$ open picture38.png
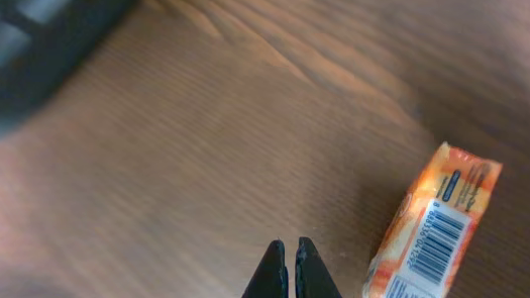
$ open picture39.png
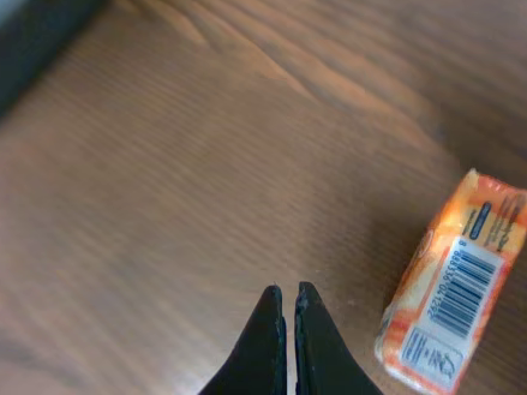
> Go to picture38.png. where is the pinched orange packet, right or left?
right
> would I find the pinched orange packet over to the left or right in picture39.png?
right
